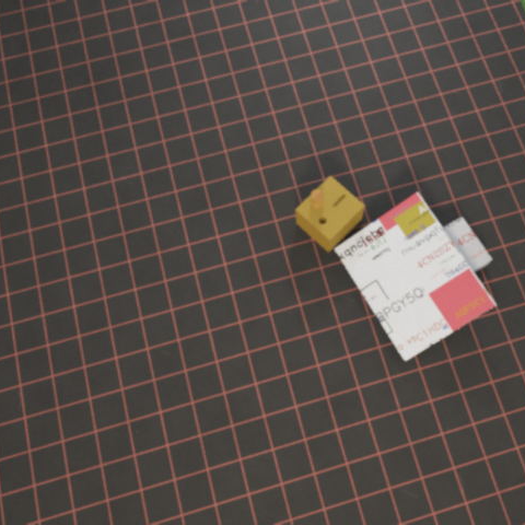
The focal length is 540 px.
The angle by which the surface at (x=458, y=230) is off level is 0°.
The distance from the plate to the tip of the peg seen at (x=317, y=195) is 2.4 cm.
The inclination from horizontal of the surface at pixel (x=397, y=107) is 0°.
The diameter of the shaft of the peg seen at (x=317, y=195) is 1.6 cm.
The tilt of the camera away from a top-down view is 17°.
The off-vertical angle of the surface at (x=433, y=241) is 70°.
